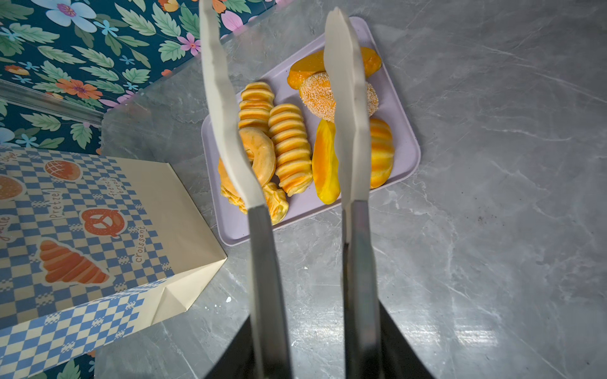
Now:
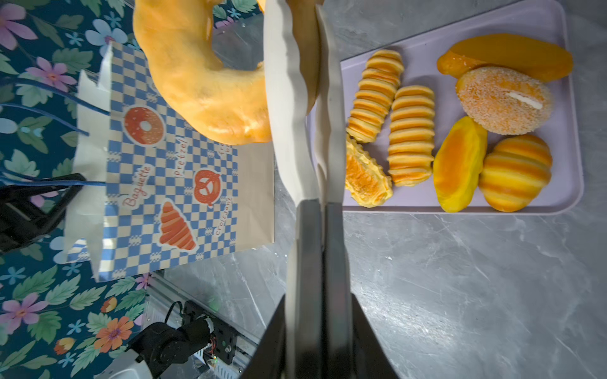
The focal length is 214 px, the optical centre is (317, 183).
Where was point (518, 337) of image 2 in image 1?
[423, 300]
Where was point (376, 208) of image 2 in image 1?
[281, 223]
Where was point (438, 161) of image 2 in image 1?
[313, 162]
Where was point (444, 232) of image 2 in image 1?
[342, 224]
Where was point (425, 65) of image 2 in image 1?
[290, 87]
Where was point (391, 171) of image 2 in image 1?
[280, 183]
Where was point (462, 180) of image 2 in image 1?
[326, 171]
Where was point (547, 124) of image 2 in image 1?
[381, 107]
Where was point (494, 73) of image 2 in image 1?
[316, 77]
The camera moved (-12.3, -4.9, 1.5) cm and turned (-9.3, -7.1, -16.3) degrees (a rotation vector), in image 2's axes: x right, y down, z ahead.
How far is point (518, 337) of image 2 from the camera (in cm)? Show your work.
Match in image 1: (423, 300)
Lens distortion: small, but non-square pixels can throw off triangulation
Estimated depth ≈ 27.2 cm
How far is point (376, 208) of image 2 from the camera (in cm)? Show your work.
Match in image 1: (281, 223)
Lens distortion: small
Corrected for the turn = (281, 223) rotated by (9.3, 7.1, 16.3) degrees = (303, 180)
Shift in x = 303 − 376 = -73 px
Pixels from centre = 303 − 317 = -14 px
Depth = (focal length × move right − pixels from centre × move ahead) ÷ shift = (214 × (-12.3) − (-14) × 1.5) ÷ (-73) = (-2632.2 − (-21)) ÷ (-73) = -2611.2 ÷ (-73) = 35.8 cm
